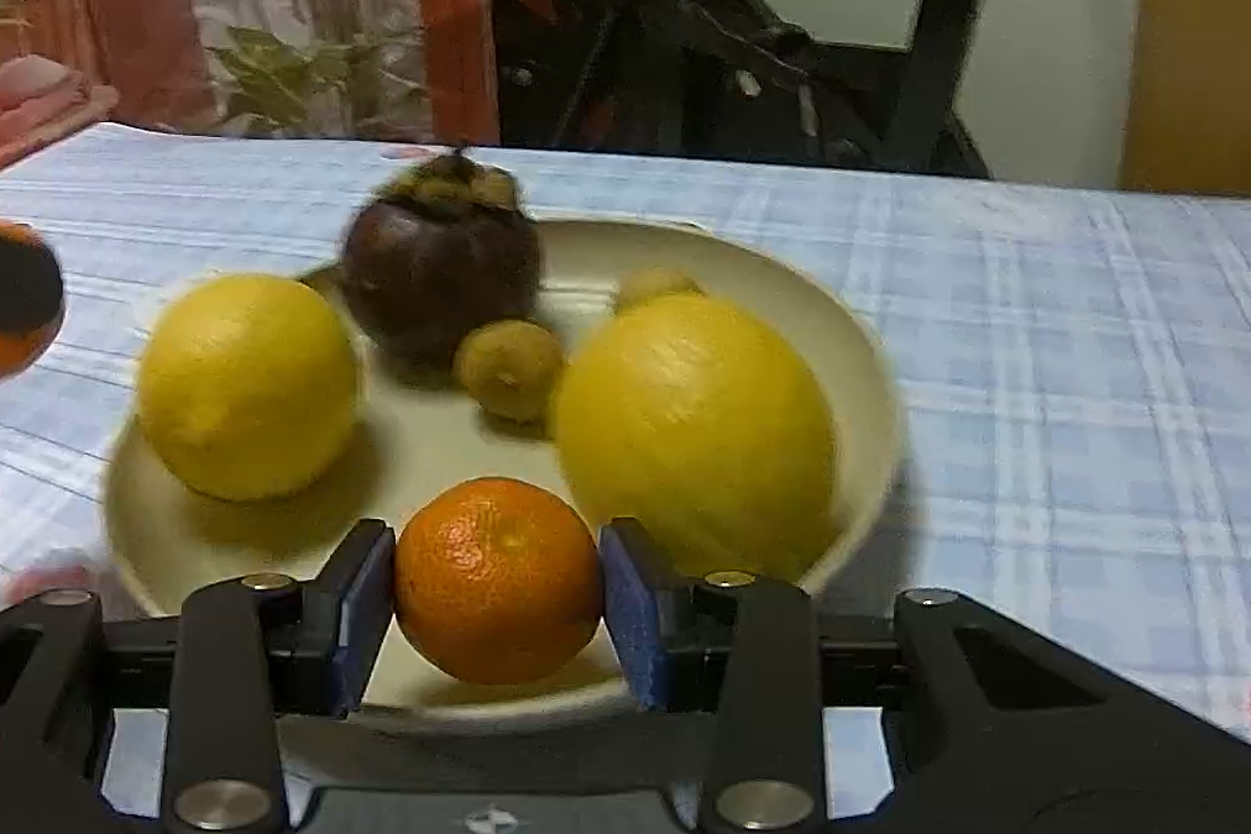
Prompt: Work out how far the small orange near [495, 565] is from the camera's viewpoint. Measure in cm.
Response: 12.5 cm.

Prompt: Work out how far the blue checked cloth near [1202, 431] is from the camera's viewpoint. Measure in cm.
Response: 19.8 cm.

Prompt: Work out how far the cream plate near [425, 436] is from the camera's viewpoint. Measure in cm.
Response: 24.6 cm.

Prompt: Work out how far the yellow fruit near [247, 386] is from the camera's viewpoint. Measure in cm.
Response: 20.5 cm.

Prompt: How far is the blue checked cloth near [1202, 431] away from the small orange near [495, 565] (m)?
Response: 0.210 m.

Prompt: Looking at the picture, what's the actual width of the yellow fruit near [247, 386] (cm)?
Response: 5.4 cm.

